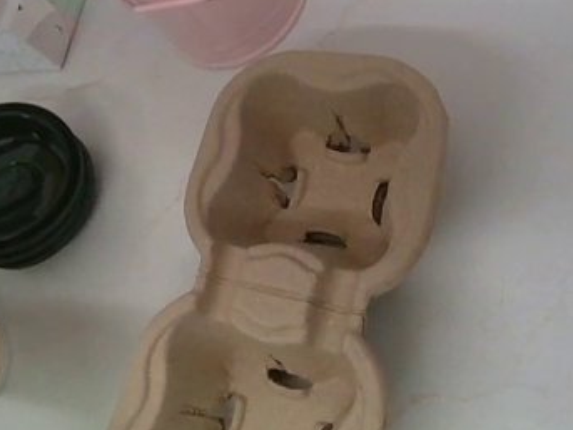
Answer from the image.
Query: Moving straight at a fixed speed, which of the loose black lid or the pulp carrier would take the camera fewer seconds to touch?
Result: The pulp carrier.
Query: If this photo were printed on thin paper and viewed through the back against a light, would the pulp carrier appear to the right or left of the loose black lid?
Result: Left.
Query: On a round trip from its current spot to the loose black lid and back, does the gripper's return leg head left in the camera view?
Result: No.
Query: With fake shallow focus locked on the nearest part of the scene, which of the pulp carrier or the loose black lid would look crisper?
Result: The pulp carrier.
